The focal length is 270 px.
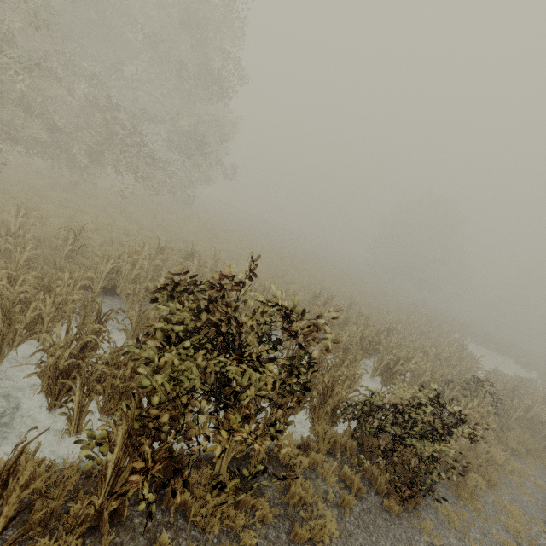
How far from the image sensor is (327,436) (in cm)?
652

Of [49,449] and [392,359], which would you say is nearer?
[49,449]

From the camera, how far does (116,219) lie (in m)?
14.6

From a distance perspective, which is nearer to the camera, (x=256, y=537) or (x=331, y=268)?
(x=256, y=537)

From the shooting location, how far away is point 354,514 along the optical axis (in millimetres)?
5367

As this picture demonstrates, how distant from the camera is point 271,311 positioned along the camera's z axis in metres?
4.57

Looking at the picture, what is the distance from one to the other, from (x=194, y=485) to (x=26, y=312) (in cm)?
471

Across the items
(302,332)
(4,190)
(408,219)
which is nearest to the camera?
(302,332)

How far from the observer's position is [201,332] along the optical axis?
4.11 metres

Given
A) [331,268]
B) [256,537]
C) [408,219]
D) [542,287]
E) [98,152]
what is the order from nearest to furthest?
[256,537]
[98,152]
[331,268]
[408,219]
[542,287]

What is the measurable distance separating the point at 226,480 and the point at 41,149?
18800 mm

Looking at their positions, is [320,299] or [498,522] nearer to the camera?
[498,522]

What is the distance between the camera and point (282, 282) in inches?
746

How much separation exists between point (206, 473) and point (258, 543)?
1.30 meters

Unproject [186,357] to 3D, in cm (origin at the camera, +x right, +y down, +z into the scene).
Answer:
(-127, 123, 401)

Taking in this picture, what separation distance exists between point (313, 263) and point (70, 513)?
3053 centimetres

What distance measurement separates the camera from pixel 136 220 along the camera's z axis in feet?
55.7

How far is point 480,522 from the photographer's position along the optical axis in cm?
663

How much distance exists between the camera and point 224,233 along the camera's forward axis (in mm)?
24719

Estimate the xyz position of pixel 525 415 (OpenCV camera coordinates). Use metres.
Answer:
(11.85, 6.65, 12.79)

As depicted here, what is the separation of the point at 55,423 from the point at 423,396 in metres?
7.51
